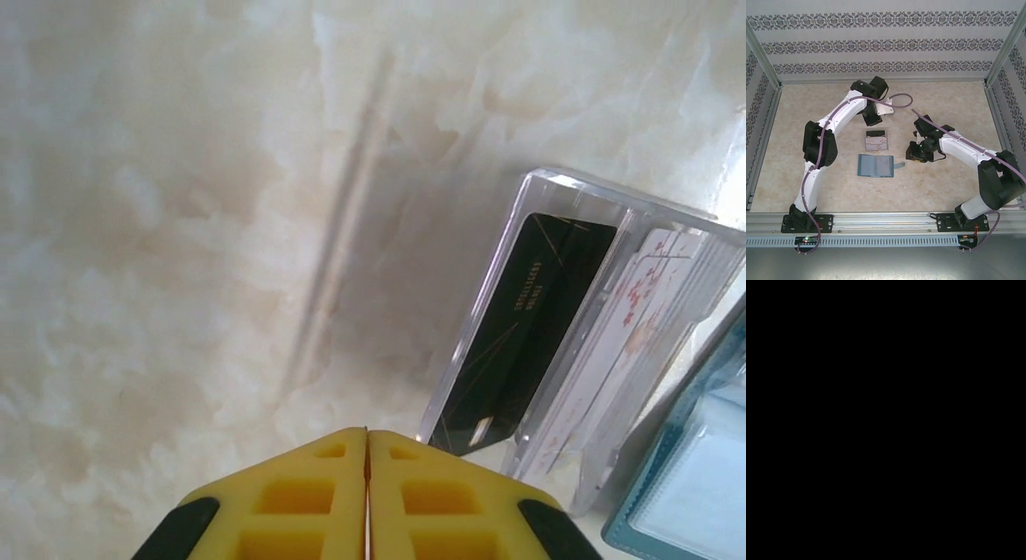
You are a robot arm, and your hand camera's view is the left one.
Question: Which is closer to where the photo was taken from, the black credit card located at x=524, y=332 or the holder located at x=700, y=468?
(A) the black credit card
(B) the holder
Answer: A

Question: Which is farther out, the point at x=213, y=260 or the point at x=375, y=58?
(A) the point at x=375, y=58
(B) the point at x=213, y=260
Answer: B

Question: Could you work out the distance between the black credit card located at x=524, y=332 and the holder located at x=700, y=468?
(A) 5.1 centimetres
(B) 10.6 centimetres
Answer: B

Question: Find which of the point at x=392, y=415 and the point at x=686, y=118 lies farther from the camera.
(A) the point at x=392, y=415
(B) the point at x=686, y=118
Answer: A

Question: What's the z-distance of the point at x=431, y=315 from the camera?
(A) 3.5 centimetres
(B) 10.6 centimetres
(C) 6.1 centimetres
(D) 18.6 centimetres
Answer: D

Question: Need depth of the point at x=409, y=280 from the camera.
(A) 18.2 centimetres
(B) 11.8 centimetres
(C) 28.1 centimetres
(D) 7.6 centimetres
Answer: A

